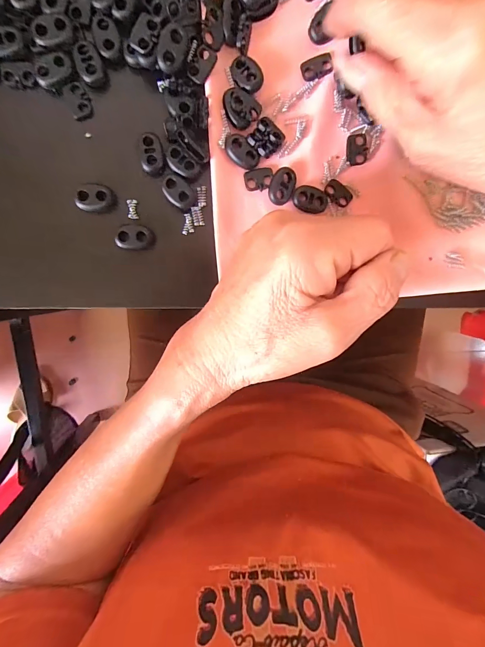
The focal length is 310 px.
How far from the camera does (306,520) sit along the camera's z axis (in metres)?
0.210

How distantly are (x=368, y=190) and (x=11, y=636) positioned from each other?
1.076 feet

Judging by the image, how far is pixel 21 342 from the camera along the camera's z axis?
60.1 cm

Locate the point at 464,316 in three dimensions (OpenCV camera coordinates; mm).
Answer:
(707, -21, 1003)

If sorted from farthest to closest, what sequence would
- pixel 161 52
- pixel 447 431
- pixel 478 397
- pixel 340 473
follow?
1. pixel 478 397
2. pixel 447 431
3. pixel 340 473
4. pixel 161 52

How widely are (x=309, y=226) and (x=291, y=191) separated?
0.239 ft

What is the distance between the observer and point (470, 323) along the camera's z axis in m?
0.989

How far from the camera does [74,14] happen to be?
17.0cm

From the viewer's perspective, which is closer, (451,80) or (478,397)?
(451,80)

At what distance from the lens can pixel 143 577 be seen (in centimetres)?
18.3

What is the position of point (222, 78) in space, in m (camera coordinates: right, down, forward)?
(-0.011, -0.140, 0.180)

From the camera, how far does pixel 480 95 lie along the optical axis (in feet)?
0.374

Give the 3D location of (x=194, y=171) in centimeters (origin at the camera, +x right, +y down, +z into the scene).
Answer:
(-2.8, -9.0, 18.6)

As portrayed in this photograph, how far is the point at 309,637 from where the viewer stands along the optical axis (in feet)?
0.527

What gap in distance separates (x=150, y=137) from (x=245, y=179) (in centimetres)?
5.9

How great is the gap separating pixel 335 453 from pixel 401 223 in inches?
7.95

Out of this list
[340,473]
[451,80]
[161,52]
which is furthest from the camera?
[340,473]

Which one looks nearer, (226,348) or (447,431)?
(226,348)

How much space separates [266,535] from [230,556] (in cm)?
2.6

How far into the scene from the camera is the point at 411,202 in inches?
8.00

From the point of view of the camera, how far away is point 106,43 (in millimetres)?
174

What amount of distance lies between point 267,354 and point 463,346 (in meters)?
1.131

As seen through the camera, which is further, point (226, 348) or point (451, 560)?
point (451, 560)
